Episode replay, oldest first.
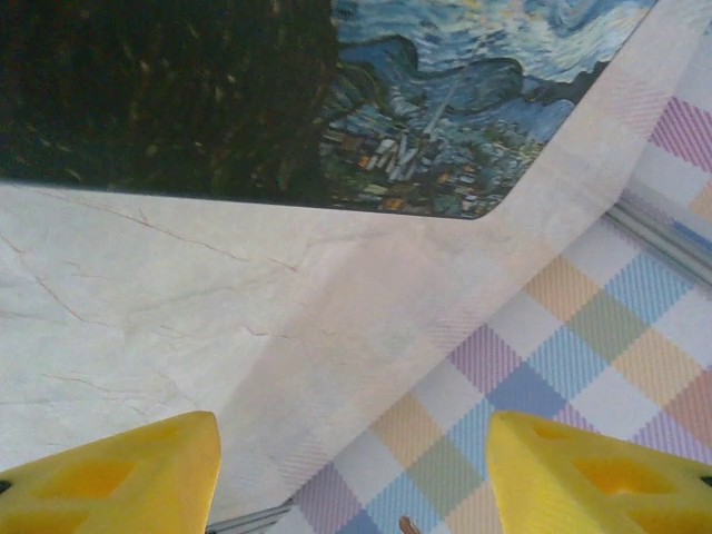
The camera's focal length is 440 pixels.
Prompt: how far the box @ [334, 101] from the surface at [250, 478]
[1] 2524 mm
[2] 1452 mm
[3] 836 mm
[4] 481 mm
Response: 4

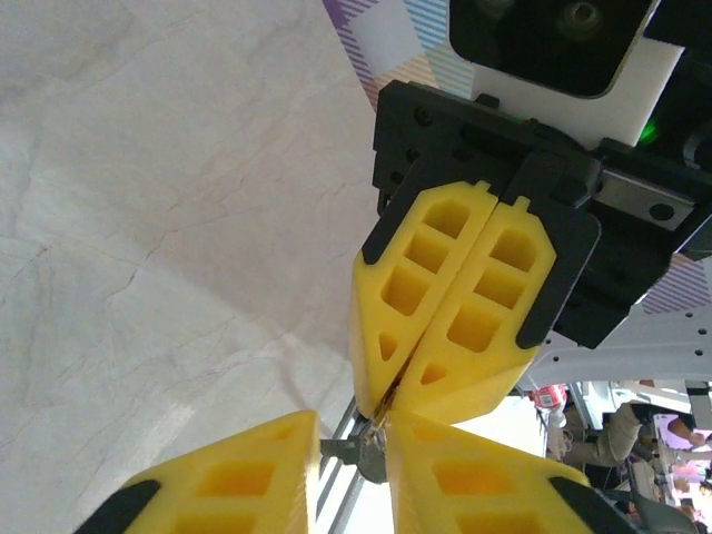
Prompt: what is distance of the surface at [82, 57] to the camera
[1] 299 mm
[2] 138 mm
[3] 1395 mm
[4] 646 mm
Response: 1

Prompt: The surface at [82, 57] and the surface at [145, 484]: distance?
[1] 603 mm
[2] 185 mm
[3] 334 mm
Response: 3

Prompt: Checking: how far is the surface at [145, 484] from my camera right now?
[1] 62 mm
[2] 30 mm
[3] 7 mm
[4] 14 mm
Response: 1

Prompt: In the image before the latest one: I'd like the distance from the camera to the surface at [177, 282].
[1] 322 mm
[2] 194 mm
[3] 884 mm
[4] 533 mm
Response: 2

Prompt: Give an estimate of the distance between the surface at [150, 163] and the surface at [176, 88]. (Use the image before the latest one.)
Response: 12 mm

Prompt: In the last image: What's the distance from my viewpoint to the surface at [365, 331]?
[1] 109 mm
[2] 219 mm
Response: 1

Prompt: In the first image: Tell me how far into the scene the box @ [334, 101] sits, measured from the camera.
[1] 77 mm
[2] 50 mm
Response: 1

